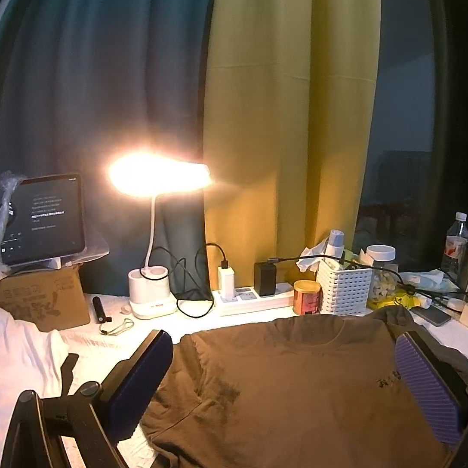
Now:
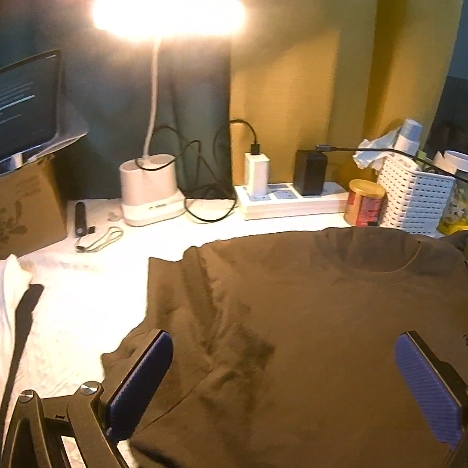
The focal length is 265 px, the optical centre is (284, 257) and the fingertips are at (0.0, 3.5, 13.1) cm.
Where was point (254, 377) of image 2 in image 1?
[227, 406]
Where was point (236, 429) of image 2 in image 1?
[216, 432]
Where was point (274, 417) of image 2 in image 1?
[238, 427]
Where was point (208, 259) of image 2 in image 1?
[196, 342]
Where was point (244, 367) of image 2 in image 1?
[220, 400]
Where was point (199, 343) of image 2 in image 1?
[193, 390]
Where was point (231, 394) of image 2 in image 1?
[212, 413]
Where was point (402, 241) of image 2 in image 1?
[332, 322]
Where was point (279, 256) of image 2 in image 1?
[243, 339]
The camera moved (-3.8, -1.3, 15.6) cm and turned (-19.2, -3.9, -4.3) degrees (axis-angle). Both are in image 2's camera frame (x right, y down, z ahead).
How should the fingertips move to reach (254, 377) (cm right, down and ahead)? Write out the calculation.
In image 1: (227, 406)
Lens distortion: too large to triangulate
Depth by eye ≈ 18.2 cm
Right of the camera ≈ -2.3 cm
Down from the camera ≈ 9.0 cm
From the fingertips = (right, down, depth) - fingertips = (-2.3, 9.0, 18.2) - (0.0, 3.5, 13.1) = (-2.3, 5.5, 5.1) cm
Is that point where the fingertips would close? no
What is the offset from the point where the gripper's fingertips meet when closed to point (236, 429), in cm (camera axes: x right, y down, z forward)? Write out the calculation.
In image 1: (216, 432)
Lens distortion: too large to triangulate
Depth by eye ≈ 14.5 cm
Right of the camera ≈ -3.2 cm
Down from the camera ≈ 11.4 cm
From the fingertips = (right, down, depth) - fingertips = (-3.2, 11.4, 14.5) - (0.0, 3.5, 13.1) = (-3.2, 7.9, 1.4) cm
Is that point where the fingertips would close? no
